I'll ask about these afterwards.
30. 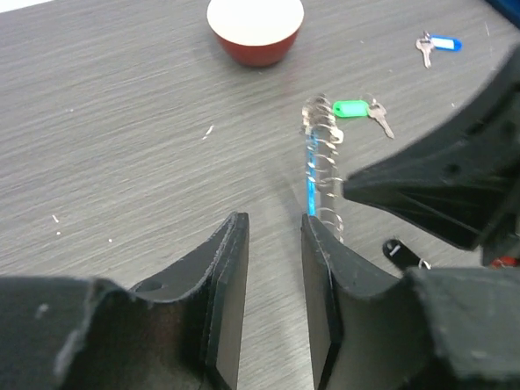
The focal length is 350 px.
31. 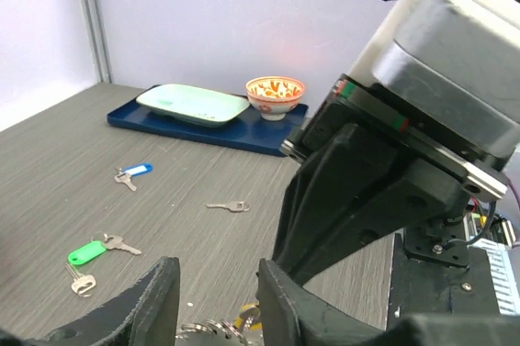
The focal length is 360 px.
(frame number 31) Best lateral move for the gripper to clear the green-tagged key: right.
